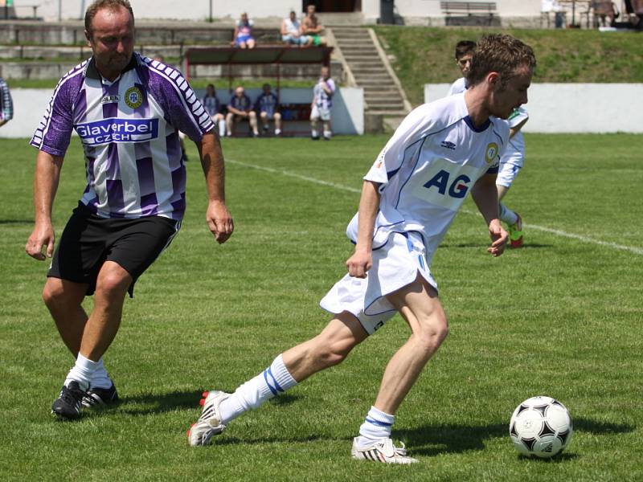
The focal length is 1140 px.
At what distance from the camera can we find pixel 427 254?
519 centimetres

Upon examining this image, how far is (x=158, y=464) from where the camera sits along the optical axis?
4.98m

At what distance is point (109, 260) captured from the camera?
5.71m

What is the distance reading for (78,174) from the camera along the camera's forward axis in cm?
2173

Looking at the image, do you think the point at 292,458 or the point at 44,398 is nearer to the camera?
the point at 292,458

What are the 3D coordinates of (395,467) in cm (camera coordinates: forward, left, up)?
(489, -32, -97)

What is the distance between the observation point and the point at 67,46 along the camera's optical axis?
142ft

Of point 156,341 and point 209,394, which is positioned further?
point 156,341

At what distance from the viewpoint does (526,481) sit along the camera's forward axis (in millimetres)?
4672

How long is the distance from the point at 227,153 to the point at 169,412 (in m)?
22.4

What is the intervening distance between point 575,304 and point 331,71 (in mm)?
32274

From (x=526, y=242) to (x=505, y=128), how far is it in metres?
7.16

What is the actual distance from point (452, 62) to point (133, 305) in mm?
33634

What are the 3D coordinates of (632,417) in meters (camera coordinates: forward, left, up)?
(5.68, -1.54, -0.88)

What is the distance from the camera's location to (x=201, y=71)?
133 ft

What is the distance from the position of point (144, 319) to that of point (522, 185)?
1176 cm

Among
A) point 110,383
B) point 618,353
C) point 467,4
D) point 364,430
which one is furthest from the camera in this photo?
point 467,4

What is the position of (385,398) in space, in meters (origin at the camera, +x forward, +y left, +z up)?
(4.97, -0.28, -0.68)

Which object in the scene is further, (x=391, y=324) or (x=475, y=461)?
(x=391, y=324)

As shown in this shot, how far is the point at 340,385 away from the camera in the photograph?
6457mm

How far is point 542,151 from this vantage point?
27906 millimetres

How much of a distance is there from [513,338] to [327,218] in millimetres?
7268

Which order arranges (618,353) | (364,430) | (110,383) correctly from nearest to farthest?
(364,430)
(110,383)
(618,353)
